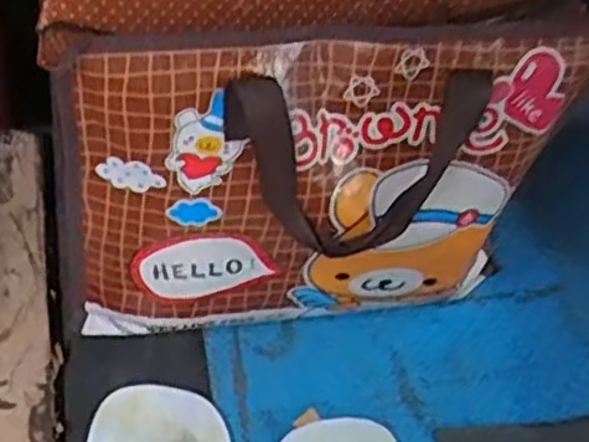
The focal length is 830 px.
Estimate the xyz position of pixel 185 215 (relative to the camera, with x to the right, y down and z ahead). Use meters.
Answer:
(-0.064, -0.003, 0.481)

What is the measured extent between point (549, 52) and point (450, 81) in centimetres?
5.7

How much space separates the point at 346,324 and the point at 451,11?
237mm

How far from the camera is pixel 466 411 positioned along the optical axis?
59.4 cm

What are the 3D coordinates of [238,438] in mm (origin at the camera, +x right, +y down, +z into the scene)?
(-37, 144, 552)

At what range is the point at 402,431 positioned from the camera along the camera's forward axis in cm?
57.2

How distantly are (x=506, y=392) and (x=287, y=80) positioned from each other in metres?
0.295

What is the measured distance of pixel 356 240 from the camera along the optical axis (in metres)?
0.512

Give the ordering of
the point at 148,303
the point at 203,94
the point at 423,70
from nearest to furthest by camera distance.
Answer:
1. the point at 203,94
2. the point at 423,70
3. the point at 148,303

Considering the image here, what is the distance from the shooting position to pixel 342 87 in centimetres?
47.1

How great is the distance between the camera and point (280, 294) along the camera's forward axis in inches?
21.95

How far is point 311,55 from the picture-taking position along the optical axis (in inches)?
17.96

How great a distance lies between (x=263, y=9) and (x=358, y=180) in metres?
0.118

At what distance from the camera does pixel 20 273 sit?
1.906ft

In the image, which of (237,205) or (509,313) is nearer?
(237,205)

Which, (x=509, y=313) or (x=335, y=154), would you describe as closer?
(x=335, y=154)

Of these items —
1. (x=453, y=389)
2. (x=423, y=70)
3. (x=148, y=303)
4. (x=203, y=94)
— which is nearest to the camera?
(x=203, y=94)

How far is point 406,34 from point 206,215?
0.154m

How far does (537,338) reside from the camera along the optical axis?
2.108 ft

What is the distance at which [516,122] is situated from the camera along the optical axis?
0.497 metres

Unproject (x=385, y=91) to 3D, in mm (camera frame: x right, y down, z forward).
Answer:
(51, -74, 475)

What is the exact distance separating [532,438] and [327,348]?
15.0cm
